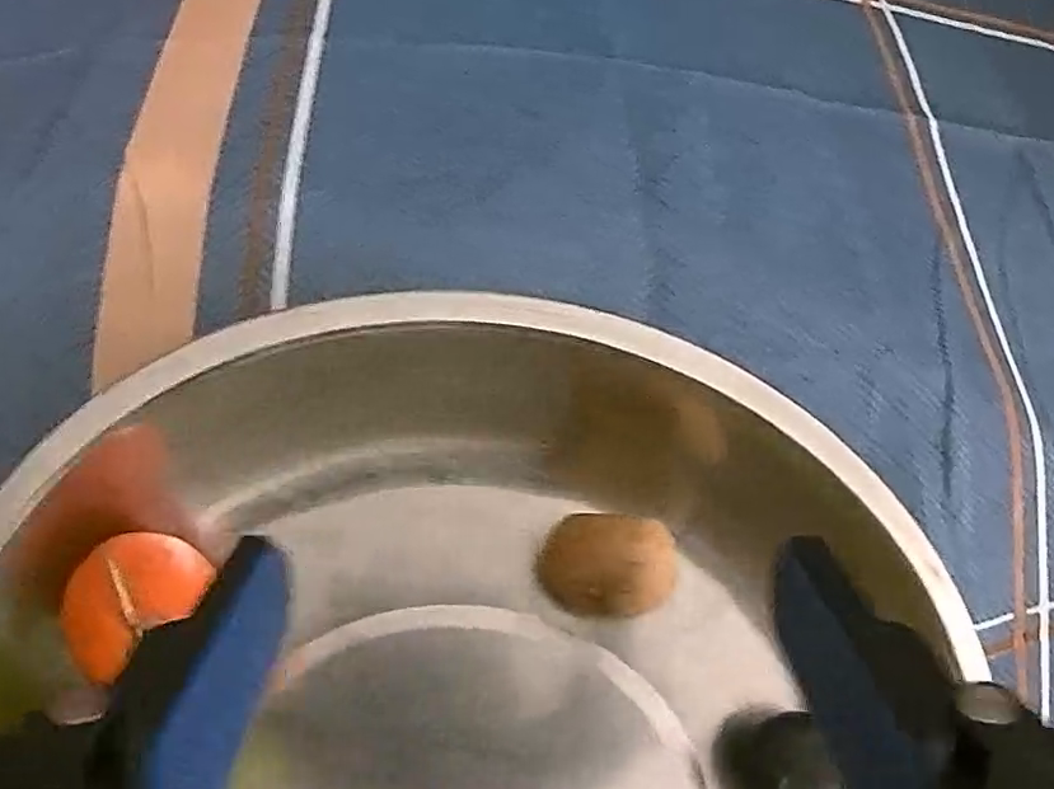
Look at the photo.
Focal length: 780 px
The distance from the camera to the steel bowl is 14.7 centimetres.
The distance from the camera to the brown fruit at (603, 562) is 14.9 centimetres.
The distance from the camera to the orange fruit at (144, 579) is 12.5 centimetres.
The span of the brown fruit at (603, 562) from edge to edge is 2.9 centimetres.
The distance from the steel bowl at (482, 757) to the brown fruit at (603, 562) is 5.0 centimetres.
